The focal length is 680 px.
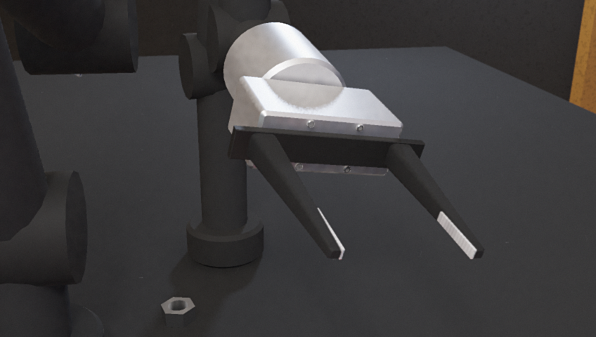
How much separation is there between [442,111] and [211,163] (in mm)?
653

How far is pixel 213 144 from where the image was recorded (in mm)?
633

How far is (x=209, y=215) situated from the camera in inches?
26.06

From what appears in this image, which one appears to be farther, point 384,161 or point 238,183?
point 238,183

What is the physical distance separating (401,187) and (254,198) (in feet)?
0.622

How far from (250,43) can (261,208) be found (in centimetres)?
33.6

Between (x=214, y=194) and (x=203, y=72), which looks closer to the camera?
(x=203, y=72)

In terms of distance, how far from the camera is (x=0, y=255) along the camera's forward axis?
0.430 m

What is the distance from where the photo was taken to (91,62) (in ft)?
1.794

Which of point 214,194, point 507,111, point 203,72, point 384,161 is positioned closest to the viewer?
point 384,161

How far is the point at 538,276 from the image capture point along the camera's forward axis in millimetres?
654

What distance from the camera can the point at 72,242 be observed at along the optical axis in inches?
17.89

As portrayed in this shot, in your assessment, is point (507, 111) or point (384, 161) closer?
point (384, 161)

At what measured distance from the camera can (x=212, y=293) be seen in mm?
621

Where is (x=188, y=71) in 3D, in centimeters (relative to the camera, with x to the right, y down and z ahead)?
(-9.9, -8.7, 60.9)

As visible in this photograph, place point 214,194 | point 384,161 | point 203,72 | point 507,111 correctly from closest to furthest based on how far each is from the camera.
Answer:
point 384,161 → point 203,72 → point 214,194 → point 507,111

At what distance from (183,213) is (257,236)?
0.149 m

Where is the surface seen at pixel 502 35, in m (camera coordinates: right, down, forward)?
(0.688, -0.447, 2.282)

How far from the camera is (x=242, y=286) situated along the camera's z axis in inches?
24.92

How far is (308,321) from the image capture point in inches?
22.77

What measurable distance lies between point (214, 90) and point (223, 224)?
13.4 cm

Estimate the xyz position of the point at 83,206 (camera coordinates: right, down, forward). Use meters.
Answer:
(-0.158, 0.028, 0.501)

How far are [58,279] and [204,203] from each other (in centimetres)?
22.5
